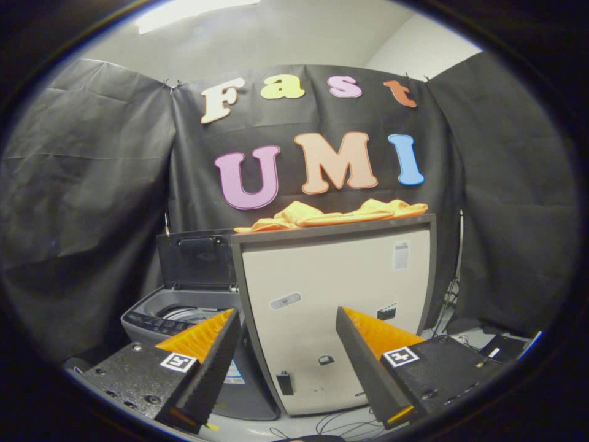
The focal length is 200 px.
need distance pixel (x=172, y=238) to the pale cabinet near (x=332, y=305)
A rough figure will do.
26 in
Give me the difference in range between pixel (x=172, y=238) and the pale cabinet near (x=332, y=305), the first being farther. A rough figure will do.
13 in
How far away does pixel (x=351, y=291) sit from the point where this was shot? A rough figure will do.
14 in
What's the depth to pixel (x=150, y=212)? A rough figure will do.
27 in
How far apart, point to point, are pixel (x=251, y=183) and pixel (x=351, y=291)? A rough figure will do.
27 in
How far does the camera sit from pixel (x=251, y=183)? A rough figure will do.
35 in
